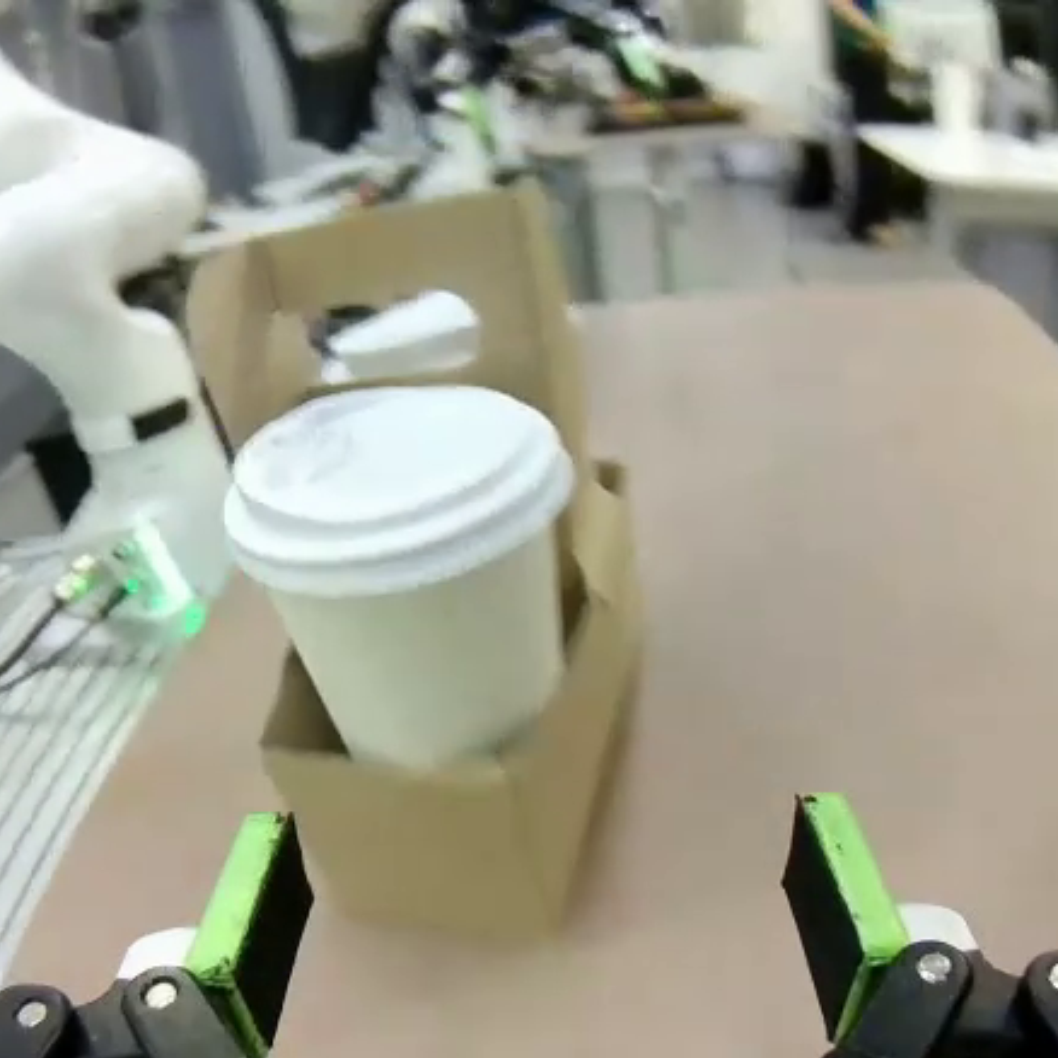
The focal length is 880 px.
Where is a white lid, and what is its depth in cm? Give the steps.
Location: (390, 489)
Opposite edges: (226, 510), (571, 467)
Apparent size = √((571 − 226)² + (510 − 467)²) = 348 px
True size ≈ 9.0 cm
Depth = focal length × true size ÷ apparent size = 880 × 9.0 ÷ 348 = 22.8 cm
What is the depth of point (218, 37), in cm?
502.6
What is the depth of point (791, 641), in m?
0.386
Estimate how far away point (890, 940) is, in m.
0.096
